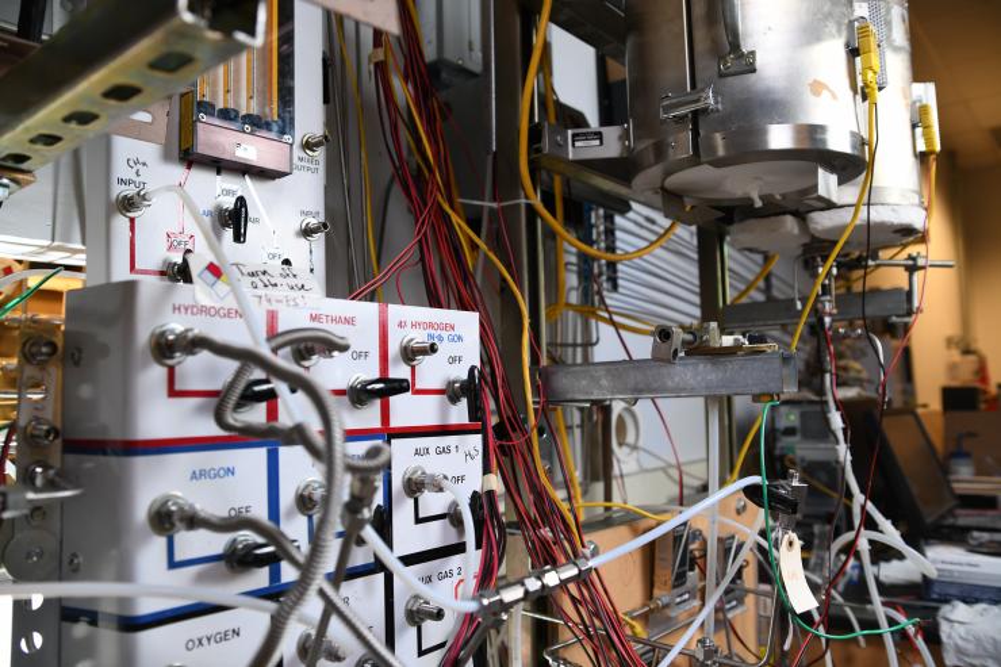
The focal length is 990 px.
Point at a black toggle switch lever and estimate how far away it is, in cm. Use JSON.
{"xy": [250, 554], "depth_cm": 50.4}
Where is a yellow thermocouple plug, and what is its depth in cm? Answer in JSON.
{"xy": [869, 57], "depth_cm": 72.6}
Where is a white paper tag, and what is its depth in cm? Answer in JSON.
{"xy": [794, 575], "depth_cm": 68.6}
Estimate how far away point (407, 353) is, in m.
0.592
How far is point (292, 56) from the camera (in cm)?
72.5
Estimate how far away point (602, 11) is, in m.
0.898
